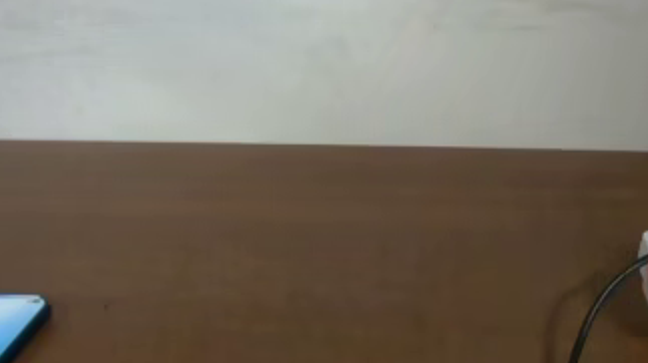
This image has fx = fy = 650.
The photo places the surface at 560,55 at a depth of 568 millimeters.
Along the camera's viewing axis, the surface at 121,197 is 564 millimeters out.
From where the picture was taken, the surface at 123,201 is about 556 millimeters away.
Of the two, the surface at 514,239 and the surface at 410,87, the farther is the surface at 410,87.
